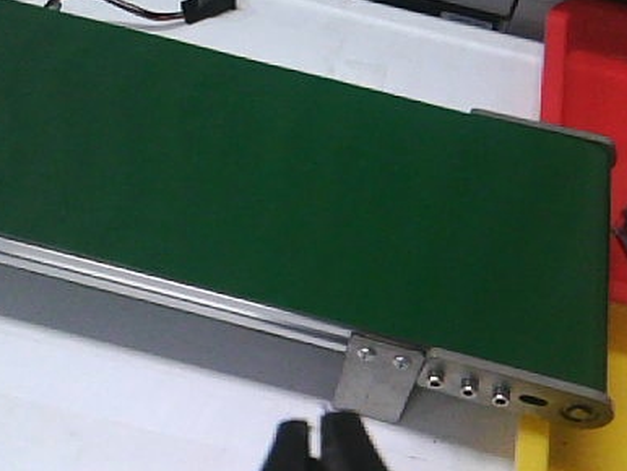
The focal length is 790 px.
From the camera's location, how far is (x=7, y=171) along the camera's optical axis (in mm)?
376

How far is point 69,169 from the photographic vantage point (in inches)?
14.97

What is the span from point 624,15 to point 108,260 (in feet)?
1.288

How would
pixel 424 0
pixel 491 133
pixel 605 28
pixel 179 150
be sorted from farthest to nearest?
pixel 424 0, pixel 605 28, pixel 491 133, pixel 179 150

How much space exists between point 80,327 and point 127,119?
10.9 centimetres

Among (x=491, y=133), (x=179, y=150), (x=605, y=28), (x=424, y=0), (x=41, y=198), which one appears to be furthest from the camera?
(x=424, y=0)

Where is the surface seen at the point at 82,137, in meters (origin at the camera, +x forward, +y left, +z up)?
(0.394, 0.113, 0.048)

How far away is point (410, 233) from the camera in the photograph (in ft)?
1.235

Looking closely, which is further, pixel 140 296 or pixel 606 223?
pixel 606 223

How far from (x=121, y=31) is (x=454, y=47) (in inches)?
9.54

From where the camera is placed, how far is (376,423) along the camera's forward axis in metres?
0.392

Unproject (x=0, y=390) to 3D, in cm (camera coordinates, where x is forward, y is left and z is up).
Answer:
(38.6, 15.1, -7.5)

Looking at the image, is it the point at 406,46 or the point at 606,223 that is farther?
the point at 406,46

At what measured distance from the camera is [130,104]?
1.346 feet

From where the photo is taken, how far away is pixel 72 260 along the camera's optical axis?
0.352 metres

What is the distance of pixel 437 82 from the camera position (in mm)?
546

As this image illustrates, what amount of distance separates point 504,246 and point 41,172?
221 millimetres

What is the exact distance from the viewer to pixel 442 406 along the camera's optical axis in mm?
401

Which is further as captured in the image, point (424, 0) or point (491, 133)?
point (424, 0)

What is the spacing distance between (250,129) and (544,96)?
200mm

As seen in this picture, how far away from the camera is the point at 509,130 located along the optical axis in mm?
423

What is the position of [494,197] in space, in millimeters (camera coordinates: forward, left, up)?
(395, -90, 19)
